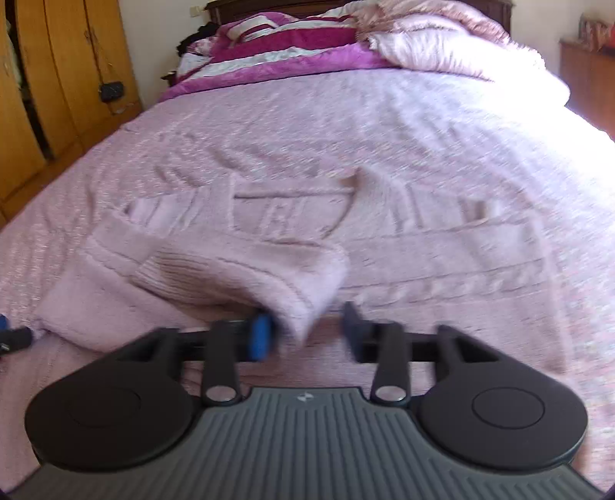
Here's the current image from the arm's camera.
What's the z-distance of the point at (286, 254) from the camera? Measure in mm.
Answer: roughly 154 mm
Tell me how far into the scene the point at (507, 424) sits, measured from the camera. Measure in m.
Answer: roughly 0.038 m
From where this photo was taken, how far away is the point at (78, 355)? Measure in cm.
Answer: roughly 16.6 cm
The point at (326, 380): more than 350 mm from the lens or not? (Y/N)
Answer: N
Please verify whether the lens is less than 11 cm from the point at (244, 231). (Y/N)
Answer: N
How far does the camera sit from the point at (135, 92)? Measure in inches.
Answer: roughly 80.2 in
